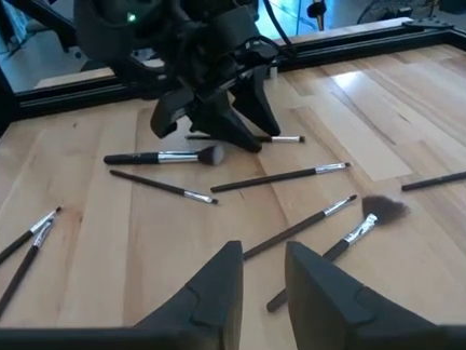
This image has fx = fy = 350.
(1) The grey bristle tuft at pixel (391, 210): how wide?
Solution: ~3.7 cm.
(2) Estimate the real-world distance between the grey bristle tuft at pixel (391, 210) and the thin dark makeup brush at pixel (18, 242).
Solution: ~32.9 cm.
